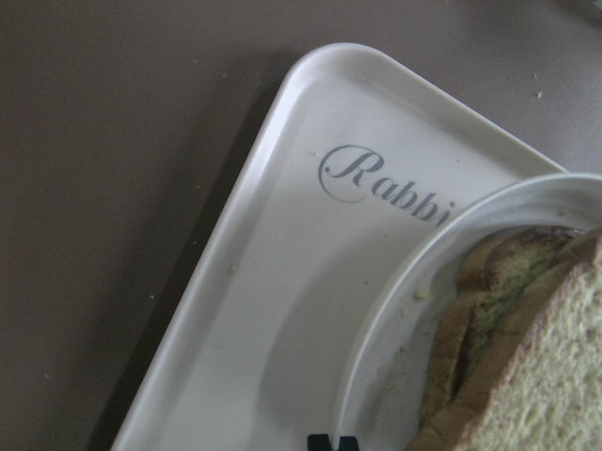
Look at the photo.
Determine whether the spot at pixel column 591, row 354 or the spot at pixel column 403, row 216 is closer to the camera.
the spot at pixel column 591, row 354
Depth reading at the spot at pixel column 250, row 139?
18.0 cm
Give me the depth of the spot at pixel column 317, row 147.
18.7 cm
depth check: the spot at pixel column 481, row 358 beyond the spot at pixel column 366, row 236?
no
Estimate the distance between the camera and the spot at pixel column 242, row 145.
17.9 cm
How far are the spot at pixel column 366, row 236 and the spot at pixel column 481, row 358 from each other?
6.6 cm
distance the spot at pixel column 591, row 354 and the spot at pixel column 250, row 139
15.2 cm
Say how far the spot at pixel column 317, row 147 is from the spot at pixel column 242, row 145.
3.2 cm
